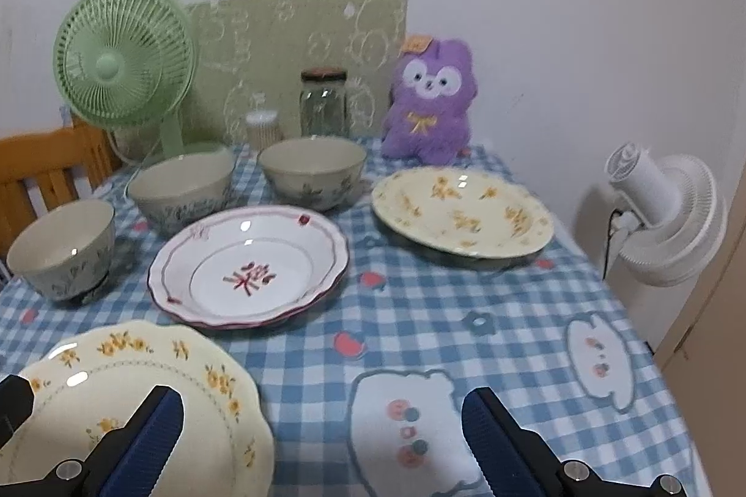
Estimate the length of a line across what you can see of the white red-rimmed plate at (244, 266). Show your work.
Actual size ≈ 17.4 cm
Opposite edges: (149, 287), (348, 247)
Apparent size = sqrt((348 - 149)^2 + (287 - 247)^2) = 203 px
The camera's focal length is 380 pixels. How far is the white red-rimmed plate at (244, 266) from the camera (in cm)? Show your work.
Depth = focal length * actual size / apparent size = 380 * 17.4 / 203 = 32.6 cm
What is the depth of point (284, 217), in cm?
37.9
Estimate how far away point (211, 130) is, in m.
0.636
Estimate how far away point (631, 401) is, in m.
0.213
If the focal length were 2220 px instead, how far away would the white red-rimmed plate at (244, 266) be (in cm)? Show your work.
Depth = focal length * actual size / apparent size = 2220 * 17.4 / 203 = 190.3 cm
